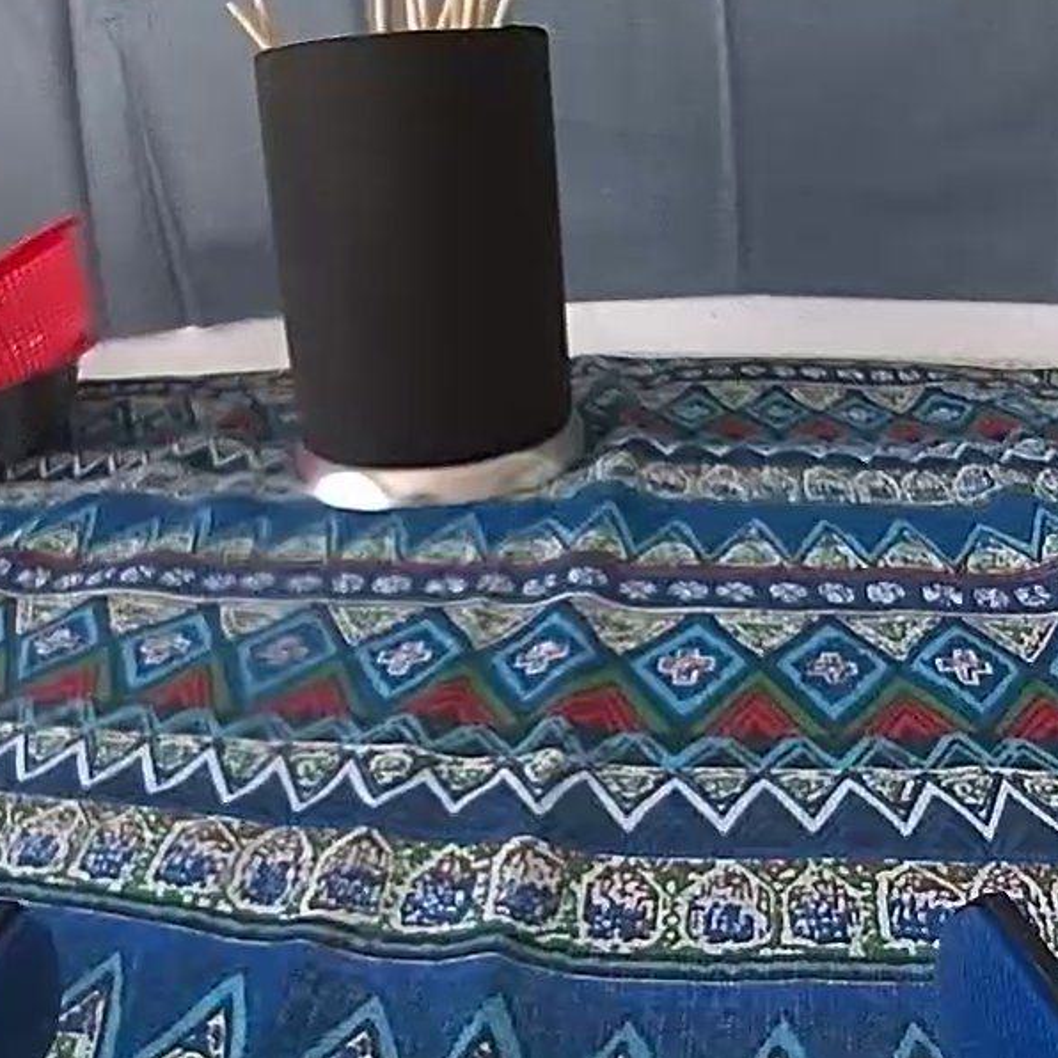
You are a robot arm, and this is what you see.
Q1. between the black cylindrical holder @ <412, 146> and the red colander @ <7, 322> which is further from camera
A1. The red colander

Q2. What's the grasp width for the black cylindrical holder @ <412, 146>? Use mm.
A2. ~100 millimeters

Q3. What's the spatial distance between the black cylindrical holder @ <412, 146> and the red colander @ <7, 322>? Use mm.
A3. ~206 millimeters

